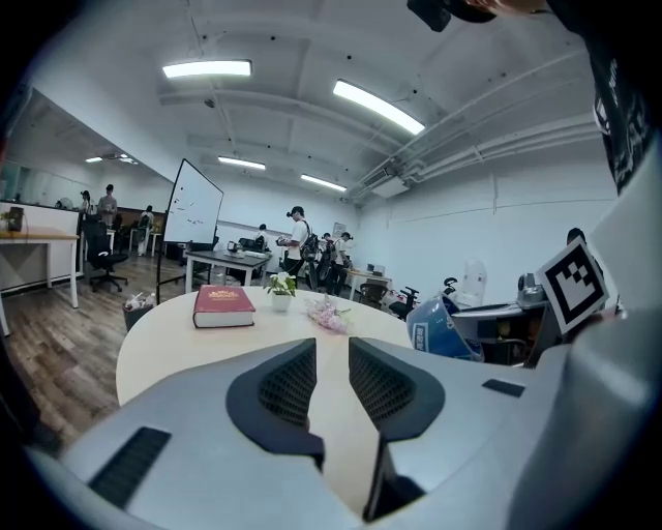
**Question:** What's the depth of the point at column 205, row 234 in this frame?
**Answer:** About 6.5 feet

**Question:** How far back from the lens is the point at column 209, row 204?
**Answer:** About 6.2 feet

**Question:** The point at column 257, row 326 and the point at column 461, row 303: which one is nearer to the camera?
**Answer:** The point at column 257, row 326

**Question:** How much extra depth does the point at column 368, row 150 have over the point at column 470, row 243?
**Answer:** About 3.6 feet

**Question:** What is the distance between the camera and the point at column 417, row 206?
**Answer:** About 10.6 feet

